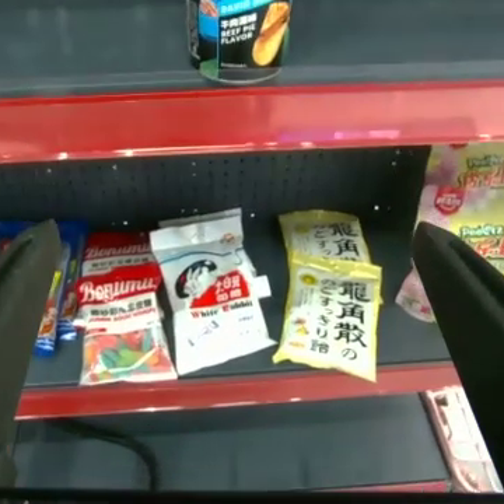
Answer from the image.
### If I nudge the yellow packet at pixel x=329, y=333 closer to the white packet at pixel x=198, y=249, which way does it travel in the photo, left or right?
left

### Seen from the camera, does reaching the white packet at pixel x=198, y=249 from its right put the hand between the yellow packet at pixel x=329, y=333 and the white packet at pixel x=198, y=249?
yes

